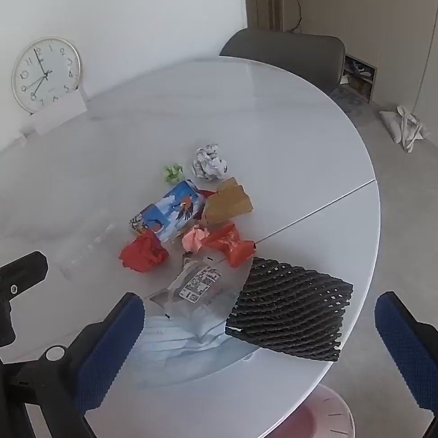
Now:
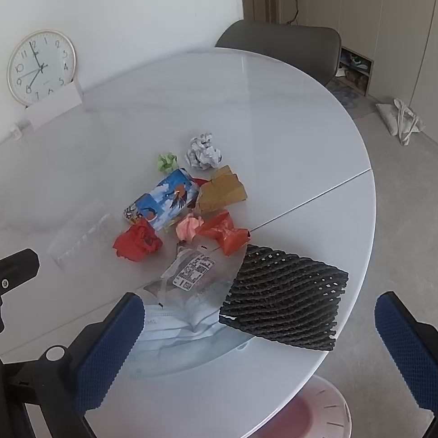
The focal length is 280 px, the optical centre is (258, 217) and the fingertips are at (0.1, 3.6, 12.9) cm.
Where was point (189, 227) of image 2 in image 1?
[195, 238]
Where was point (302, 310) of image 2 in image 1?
[307, 321]
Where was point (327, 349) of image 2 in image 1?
[332, 359]
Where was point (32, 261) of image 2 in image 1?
[41, 265]
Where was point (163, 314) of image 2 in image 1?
[170, 325]
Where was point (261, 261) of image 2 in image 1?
[267, 273]
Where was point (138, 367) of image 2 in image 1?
[145, 378]
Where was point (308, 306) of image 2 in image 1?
[314, 317]
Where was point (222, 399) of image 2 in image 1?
[227, 408]
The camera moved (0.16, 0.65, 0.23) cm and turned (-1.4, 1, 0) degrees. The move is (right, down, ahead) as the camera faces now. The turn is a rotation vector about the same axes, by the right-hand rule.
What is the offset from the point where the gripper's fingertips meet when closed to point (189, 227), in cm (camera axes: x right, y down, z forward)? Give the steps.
In image 1: (195, 238)
Lens distortion: small
With the camera's turn undone = (195, 238) rotated by (1.4, -1, 0) degrees = (190, 231)
Parallax in y = 231 - 227 = 4 px, too small to triangulate
Depth by eye ~ 37.9 cm
Right of the camera ~ -9.6 cm
Down from the camera ~ 1.4 cm
Offset = (right, down, depth) - fingertips = (-9.6, 1.4, 37.9) - (0.1, 3.6, 12.9) = (-9.7, -2.2, 25.0) cm
Between the fingers? no
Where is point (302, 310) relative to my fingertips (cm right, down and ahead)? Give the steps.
In image 1: (307, 321)
Lens distortion: small
With the camera's turn undone = (307, 321) rotated by (1.4, -1, 0) degrees = (302, 313)
Parallax in y = 313 - 310 = 3 px, too small to triangulate
Depth by eye ~ 29.0 cm
Right of the camera ~ 4.7 cm
Down from the camera ~ 10.1 cm
Offset = (right, down, depth) - fingertips = (4.7, 10.1, 29.0) - (0.1, 3.6, 12.9) = (4.6, 6.5, 16.1) cm
Between the fingers? no
